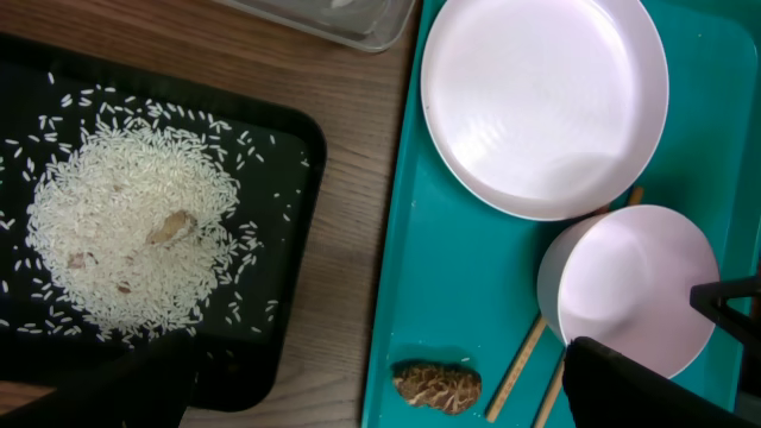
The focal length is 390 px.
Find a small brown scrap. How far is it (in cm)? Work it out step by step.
Pixel: (436, 385)
Edge pixels: (393, 384), (481, 392)
Span in pixels = √((481 − 393)² + (392 − 384)²) = 88 px
Real span ≈ 6.3 cm
Depth = focal length × real span / span in pixels = 390 × 6.3 / 88 = 27.9 cm
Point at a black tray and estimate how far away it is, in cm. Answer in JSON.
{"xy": [43, 360], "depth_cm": 24.0}
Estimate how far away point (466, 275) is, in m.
0.287
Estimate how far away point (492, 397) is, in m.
0.294
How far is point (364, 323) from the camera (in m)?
0.281
